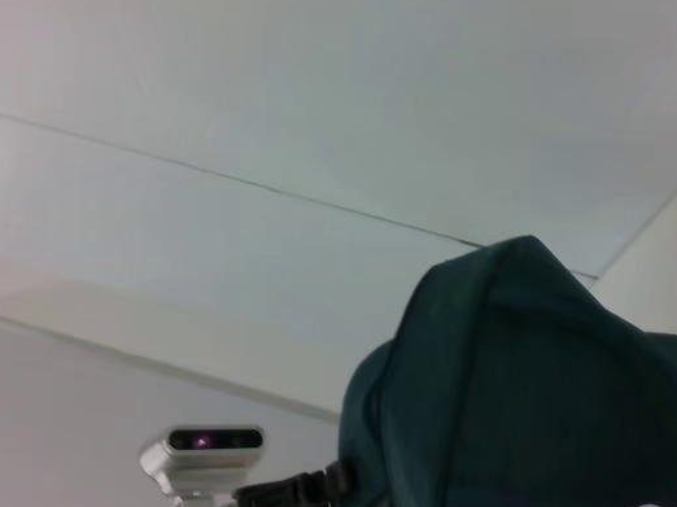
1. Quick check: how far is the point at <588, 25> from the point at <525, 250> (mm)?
They're about 198 mm apart.
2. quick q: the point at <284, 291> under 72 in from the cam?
yep
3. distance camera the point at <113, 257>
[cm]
Approximately 105.1 cm.
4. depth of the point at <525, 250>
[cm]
Maybe 40.7 cm.
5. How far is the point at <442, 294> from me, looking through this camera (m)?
Approximately 0.403 m.
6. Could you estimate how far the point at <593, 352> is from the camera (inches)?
14.7 in from the camera.
